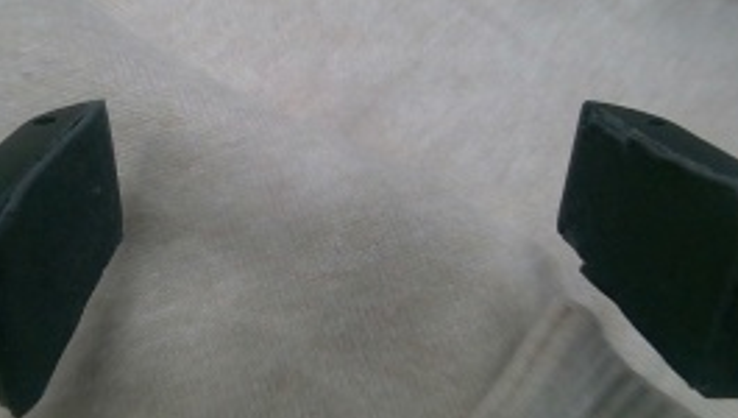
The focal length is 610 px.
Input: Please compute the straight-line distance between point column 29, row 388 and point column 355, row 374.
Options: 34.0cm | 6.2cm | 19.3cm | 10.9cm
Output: 6.2cm
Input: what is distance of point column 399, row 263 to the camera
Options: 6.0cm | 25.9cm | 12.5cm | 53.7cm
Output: 12.5cm
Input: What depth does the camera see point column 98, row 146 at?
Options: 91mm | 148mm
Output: 91mm
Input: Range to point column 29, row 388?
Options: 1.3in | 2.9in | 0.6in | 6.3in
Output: 2.9in
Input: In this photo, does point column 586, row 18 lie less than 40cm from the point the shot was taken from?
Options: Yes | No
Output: Yes
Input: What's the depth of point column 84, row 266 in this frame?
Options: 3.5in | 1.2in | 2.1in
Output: 3.5in
